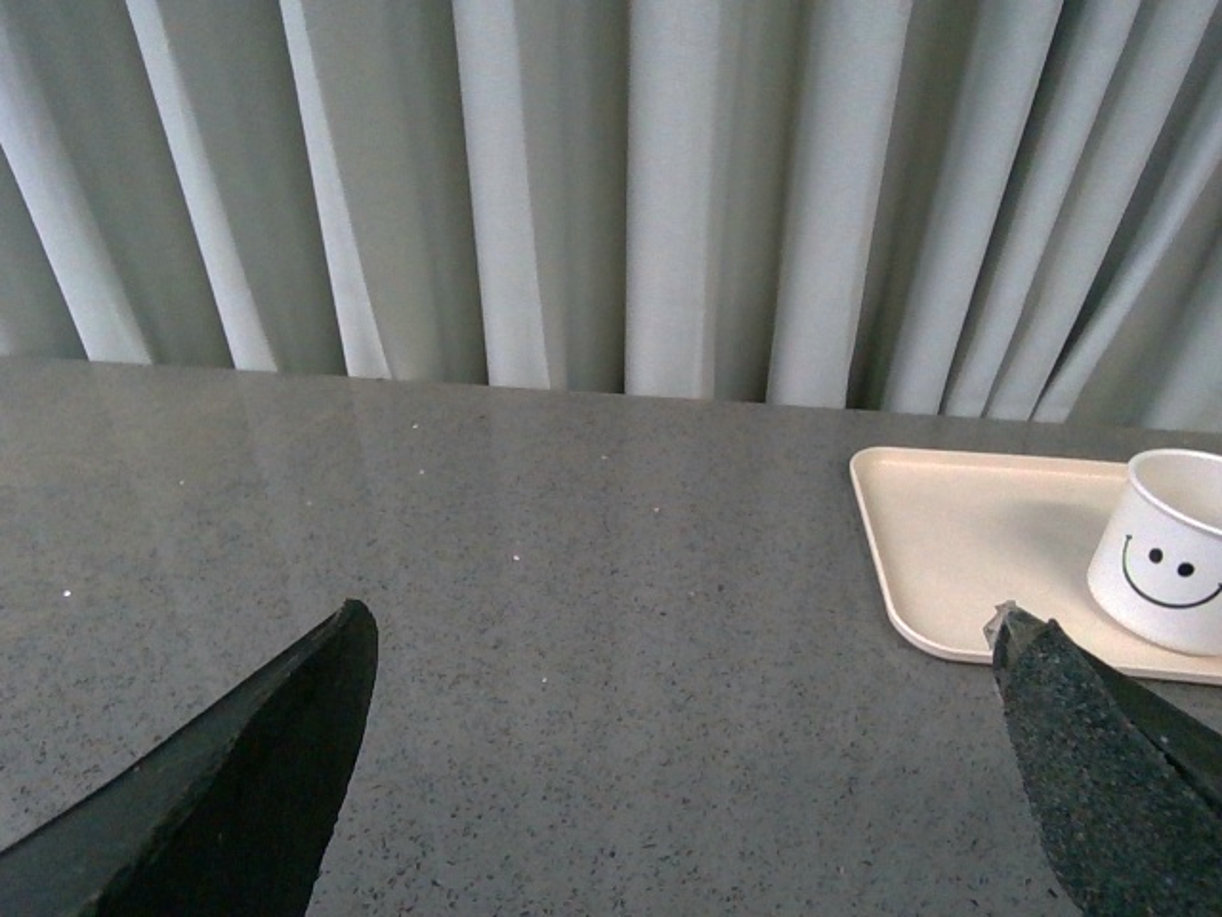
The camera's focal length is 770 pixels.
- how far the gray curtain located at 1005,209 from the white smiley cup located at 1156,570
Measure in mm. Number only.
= 308
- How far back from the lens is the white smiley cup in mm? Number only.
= 415
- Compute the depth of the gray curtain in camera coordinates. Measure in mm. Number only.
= 584
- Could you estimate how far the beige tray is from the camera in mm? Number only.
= 520
